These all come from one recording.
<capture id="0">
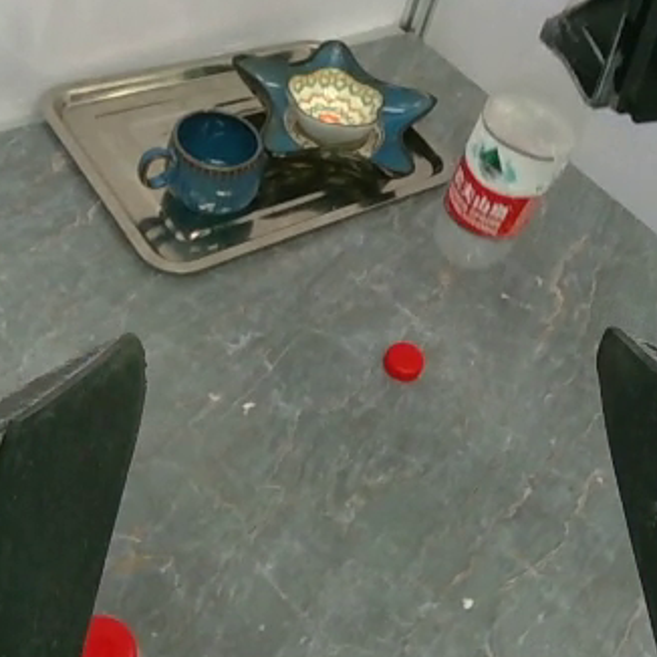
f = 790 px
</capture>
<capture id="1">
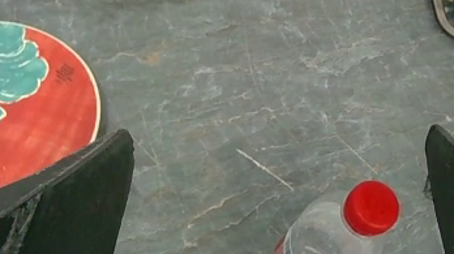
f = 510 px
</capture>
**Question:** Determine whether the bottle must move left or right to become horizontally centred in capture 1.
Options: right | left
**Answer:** left

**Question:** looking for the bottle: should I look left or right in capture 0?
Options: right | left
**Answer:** right

